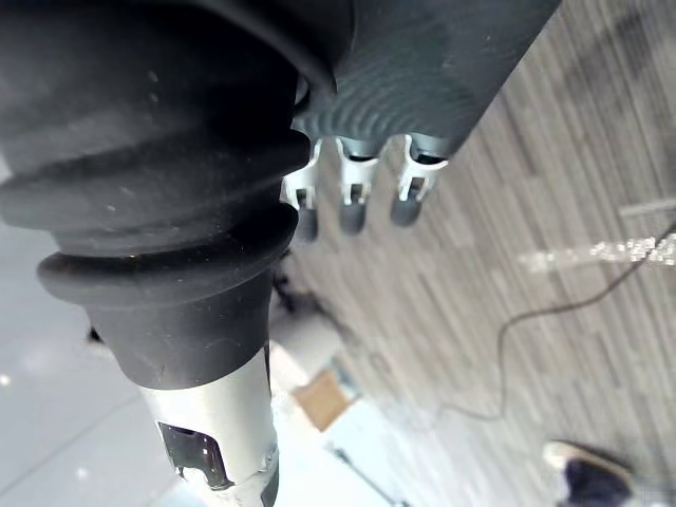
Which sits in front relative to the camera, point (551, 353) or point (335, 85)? Point (335, 85).
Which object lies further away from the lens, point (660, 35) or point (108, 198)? Point (660, 35).
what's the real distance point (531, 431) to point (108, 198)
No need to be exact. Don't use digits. One hundred fifty-six centimetres.
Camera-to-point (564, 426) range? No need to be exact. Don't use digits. One hundred seven centimetres.
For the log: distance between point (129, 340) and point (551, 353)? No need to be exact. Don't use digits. One hundred fifteen centimetres.
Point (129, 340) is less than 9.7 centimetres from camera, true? Yes.
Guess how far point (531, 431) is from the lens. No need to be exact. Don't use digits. One hundred twenty-two centimetres.
